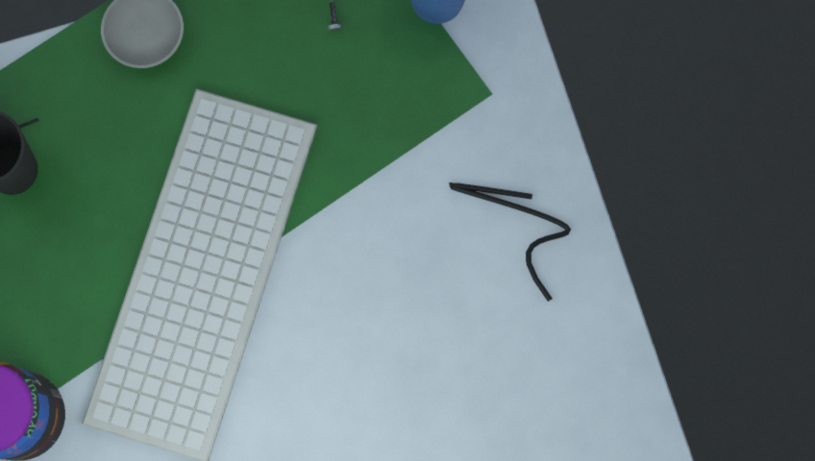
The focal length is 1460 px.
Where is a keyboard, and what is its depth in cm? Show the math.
Location: (200, 277)
Edge pixels: (145, 443), (254, 106)
Apparent size = √((254 − 145)² + (443 − 106)²) = 354 px
True size ≈ 35.6 cm
Depth = focal length × true size ÷ apparent size = 1460 × 35.6 ÷ 354 = 146.8 cm
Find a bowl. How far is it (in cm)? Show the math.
Location: (141, 31)
Edge pixels: (101, 34), (182, 34)
Apparent size = 182 − 101 = 81 px
True size ≈ 8.2 cm
Depth = focal length × true size ÷ apparent size = 1460 × 8.2 ÷ 81 = 147.8 cm
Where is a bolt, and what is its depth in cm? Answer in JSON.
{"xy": [334, 24], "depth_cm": 151.3}
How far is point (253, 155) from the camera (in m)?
1.48
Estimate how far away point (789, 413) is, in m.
2.31
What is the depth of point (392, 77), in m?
1.52
